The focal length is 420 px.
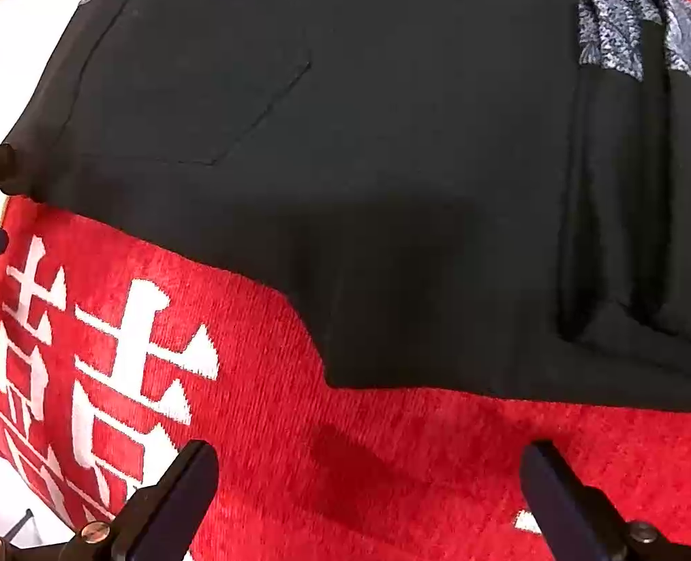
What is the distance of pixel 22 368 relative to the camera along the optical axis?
0.713 feet

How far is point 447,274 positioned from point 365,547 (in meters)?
0.12

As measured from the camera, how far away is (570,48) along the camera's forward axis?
0.400ft

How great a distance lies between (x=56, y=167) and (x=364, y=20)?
18.2 cm

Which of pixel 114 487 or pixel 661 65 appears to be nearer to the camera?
pixel 661 65

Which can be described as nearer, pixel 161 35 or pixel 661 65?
pixel 661 65

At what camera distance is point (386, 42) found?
140 mm

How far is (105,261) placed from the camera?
0.19m

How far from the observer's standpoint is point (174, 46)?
0.17 meters

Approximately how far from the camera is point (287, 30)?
0.15 meters

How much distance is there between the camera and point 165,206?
0.17 meters

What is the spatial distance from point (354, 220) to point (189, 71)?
110 millimetres

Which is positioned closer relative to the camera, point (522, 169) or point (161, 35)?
point (522, 169)

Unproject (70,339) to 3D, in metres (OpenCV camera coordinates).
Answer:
(-0.157, 0.028, 0.200)

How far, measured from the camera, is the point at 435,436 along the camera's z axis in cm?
14.6

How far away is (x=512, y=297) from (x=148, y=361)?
16.1 cm

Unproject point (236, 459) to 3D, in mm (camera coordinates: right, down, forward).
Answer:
(-49, 78, 169)

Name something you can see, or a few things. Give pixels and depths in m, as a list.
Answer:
- pants (377, 154): 0.138 m
- red blanket (377, 514): 0.151 m
